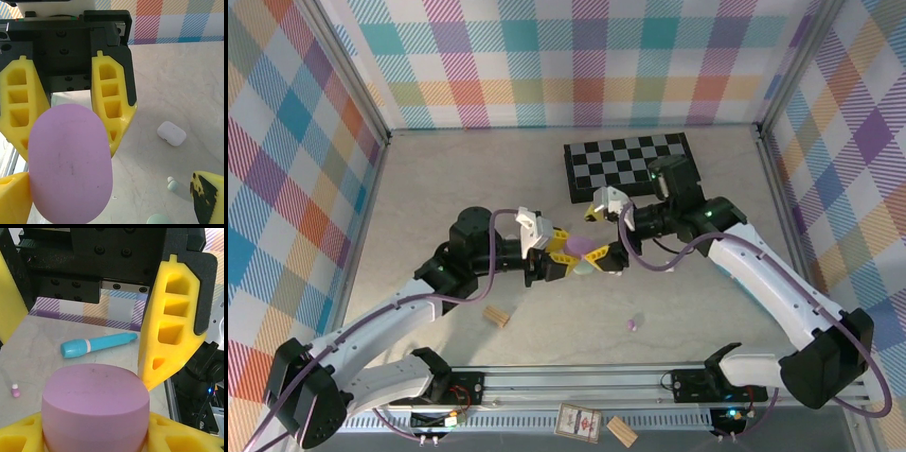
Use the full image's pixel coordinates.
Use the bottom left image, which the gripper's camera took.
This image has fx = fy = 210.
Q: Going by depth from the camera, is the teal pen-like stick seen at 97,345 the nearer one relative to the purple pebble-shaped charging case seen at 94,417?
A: No.
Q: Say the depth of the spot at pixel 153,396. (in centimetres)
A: It's roughly 46.6 centimetres from the lens.
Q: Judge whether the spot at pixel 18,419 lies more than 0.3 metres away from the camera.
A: Yes.
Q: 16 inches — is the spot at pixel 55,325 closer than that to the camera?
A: No.
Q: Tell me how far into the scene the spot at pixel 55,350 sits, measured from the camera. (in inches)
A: 21.7 inches, roughly.
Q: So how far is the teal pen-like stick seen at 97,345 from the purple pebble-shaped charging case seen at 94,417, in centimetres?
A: Close to 49.4 centimetres.
